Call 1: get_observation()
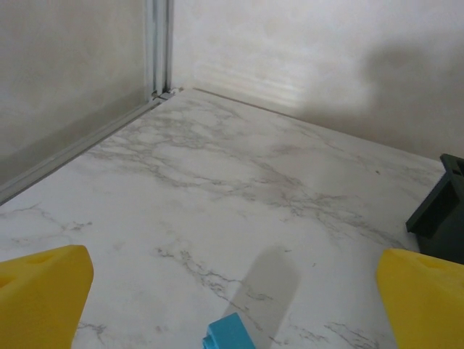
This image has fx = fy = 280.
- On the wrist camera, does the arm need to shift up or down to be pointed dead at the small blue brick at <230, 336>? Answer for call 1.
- Down.
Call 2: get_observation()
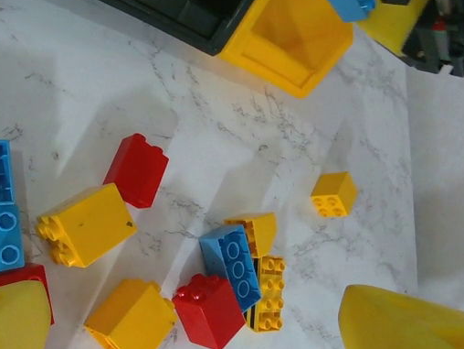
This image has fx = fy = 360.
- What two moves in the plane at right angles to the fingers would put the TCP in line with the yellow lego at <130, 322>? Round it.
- Left by 1 inch / down by 4 inches.
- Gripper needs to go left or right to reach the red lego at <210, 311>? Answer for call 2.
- Right.
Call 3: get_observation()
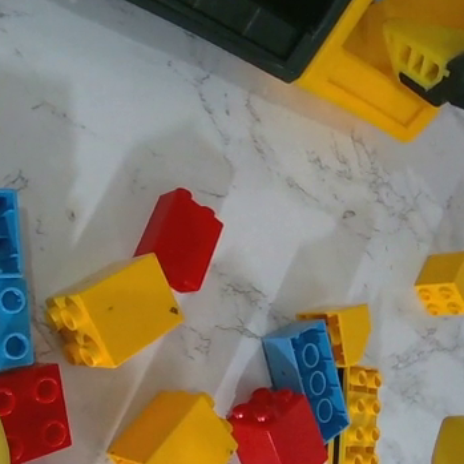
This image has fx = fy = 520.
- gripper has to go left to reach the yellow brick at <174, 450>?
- Yes.
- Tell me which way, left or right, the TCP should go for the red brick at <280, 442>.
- Right.
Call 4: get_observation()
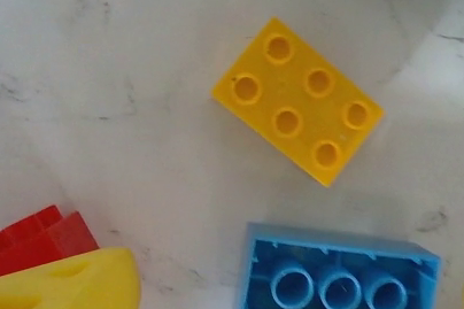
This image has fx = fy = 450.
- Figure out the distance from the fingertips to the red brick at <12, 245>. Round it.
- 3 inches.
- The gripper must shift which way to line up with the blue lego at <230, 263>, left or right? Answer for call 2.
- Right.
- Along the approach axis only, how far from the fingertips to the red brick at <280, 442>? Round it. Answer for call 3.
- 4 inches.
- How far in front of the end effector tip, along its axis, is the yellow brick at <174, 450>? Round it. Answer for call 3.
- 3 inches.
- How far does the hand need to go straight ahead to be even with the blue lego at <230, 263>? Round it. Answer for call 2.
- 6 inches.
